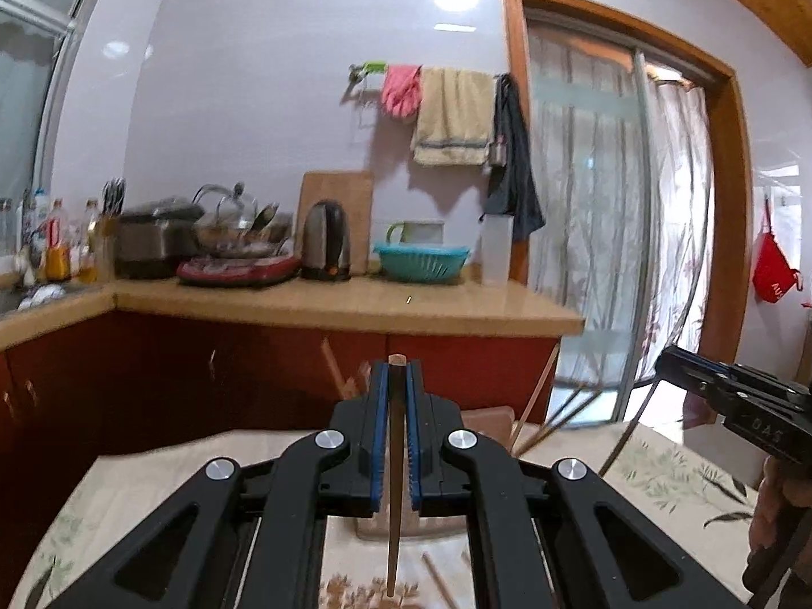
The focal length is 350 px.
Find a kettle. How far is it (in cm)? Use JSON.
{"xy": [326, 231], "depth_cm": 95.0}
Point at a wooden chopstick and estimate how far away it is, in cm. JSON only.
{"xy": [427, 560], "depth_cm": 30.3}
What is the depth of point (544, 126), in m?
1.363
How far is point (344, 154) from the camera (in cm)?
119.5
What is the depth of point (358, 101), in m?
1.164
